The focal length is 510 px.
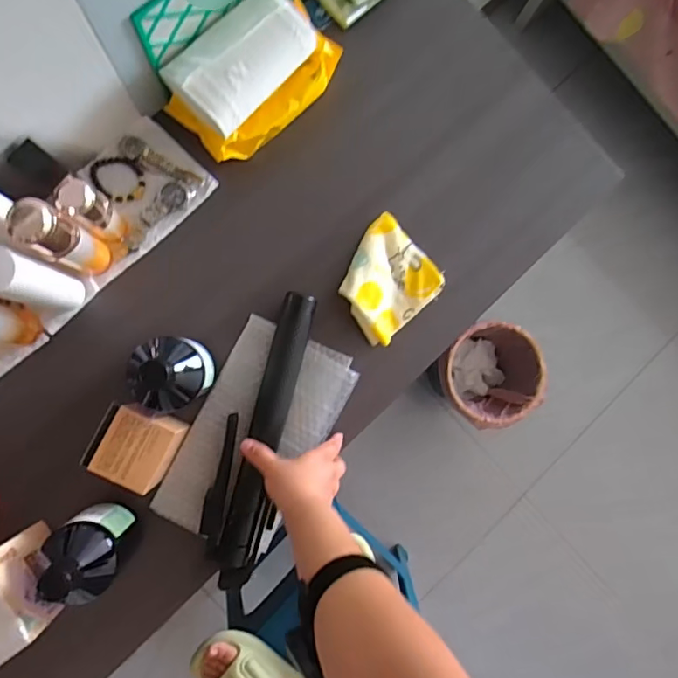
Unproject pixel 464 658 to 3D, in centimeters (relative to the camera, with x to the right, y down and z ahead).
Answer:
(50.9, 129.1, 205.7)

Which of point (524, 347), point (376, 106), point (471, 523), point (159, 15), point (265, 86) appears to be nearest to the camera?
point (159, 15)

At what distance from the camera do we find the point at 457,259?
0.679m

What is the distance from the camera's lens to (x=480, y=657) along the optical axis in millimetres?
2027

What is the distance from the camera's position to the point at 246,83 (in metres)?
0.564

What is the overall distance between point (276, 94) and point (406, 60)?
0.625 feet

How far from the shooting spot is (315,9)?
0.667m

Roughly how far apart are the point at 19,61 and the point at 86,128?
0.416 feet

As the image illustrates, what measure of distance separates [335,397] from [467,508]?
1096mm

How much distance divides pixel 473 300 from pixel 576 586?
157.2 cm

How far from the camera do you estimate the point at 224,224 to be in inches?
25.54

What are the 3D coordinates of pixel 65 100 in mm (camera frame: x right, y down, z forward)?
(-266, -232, 502)

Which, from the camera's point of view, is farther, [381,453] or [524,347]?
[381,453]

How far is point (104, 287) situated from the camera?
0.621m

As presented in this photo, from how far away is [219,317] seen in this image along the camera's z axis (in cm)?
64.9

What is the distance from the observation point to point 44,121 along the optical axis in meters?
0.504

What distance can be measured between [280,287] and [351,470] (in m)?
1.144

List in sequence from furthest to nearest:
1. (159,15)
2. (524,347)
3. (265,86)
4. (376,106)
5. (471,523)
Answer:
(471,523) > (524,347) > (376,106) > (265,86) > (159,15)

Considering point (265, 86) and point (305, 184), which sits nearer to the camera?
point (265, 86)

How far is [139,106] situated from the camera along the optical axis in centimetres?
61.2

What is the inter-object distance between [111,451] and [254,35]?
0.470 metres

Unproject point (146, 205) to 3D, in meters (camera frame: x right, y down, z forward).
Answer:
(-0.234, -0.162, 0.625)
